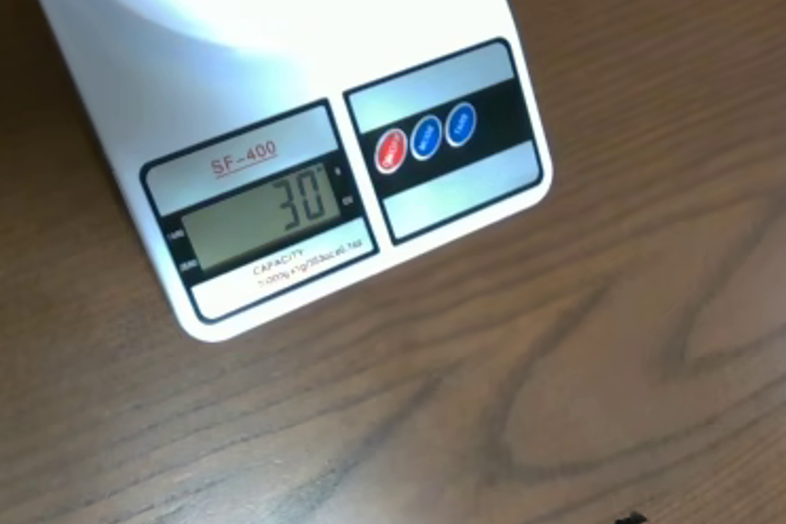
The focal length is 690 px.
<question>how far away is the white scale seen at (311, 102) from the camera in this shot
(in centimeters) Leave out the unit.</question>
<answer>22.7</answer>
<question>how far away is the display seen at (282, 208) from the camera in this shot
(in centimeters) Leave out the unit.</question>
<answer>22.9</answer>
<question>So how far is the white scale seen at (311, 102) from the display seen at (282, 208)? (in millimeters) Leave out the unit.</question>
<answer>36</answer>
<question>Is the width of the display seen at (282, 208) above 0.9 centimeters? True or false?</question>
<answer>True</answer>
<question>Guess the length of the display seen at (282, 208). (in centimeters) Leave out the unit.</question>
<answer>5.1</answer>
